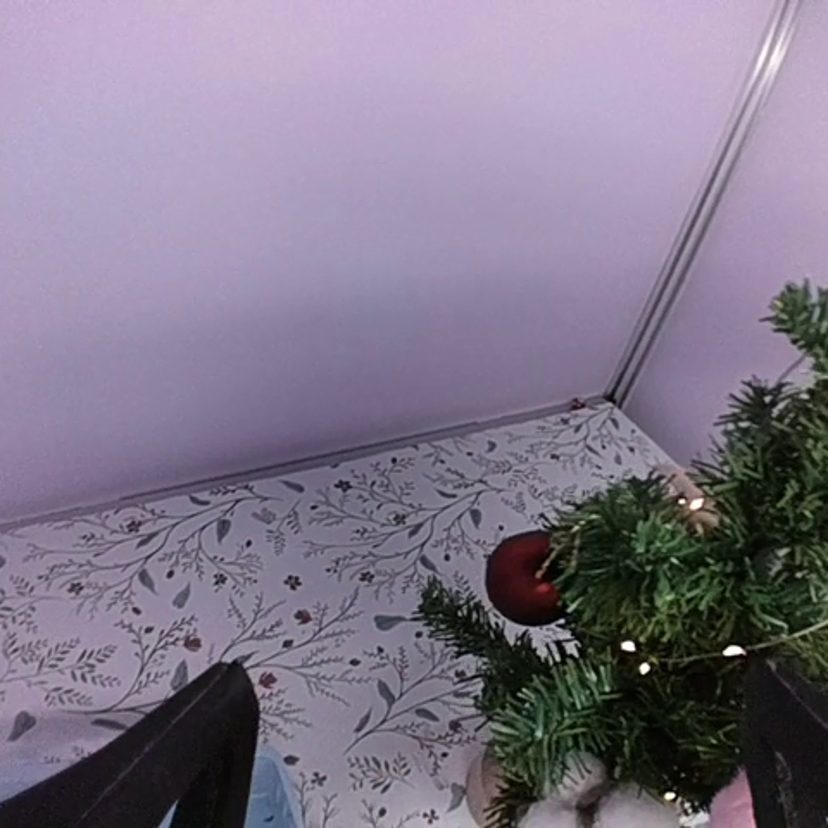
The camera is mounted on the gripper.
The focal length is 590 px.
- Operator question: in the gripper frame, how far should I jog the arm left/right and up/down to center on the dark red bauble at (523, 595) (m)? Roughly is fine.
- Move 0.01 m to the right and 0.10 m down.
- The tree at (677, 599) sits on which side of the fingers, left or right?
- That's right.
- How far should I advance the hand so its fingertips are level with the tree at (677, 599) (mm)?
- 100 mm ahead.
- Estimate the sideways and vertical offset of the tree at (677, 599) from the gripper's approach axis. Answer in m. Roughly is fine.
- Aligning the claw with the tree at (677, 599) in the gripper's own frame takes 0.07 m to the right and 0.07 m down.
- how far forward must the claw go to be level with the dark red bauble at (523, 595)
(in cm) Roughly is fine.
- 13 cm.
